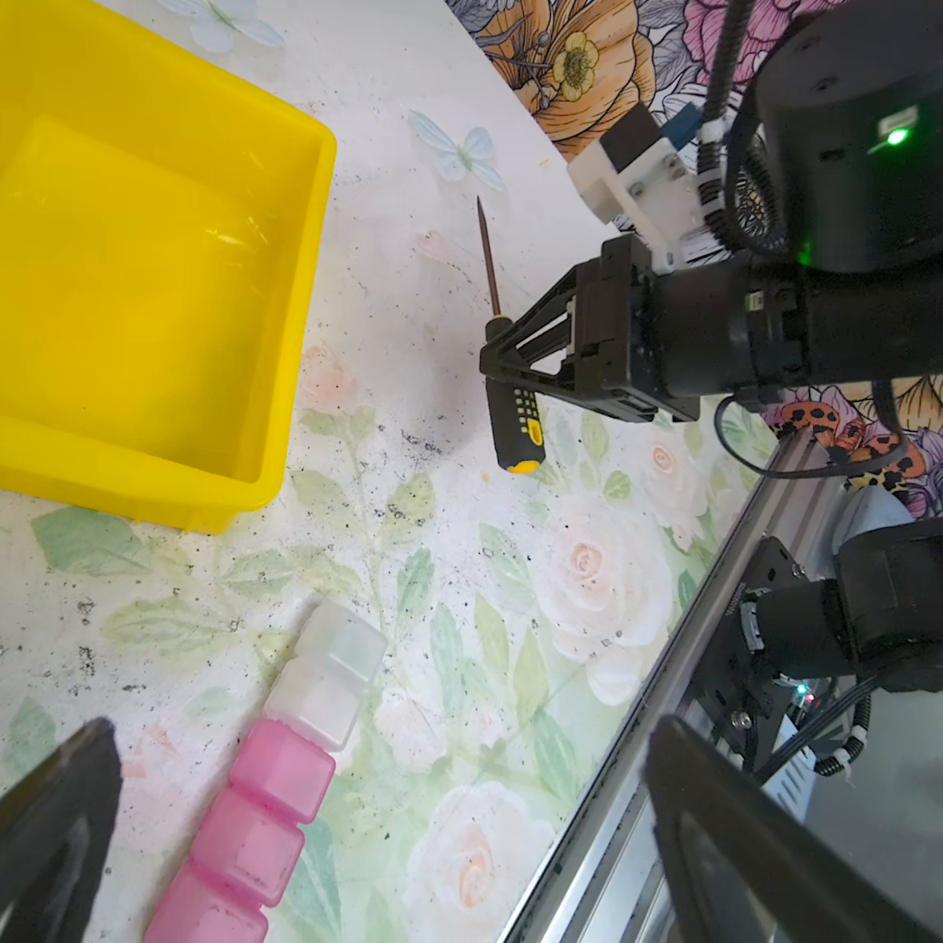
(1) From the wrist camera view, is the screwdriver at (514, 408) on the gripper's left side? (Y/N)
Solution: N.
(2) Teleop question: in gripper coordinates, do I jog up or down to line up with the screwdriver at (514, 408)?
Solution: Down.
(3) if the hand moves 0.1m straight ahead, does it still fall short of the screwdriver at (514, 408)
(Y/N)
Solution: Y.
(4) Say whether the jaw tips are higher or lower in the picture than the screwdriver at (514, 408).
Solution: Lower.
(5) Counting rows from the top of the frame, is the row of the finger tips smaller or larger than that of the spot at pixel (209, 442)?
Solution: Larger.
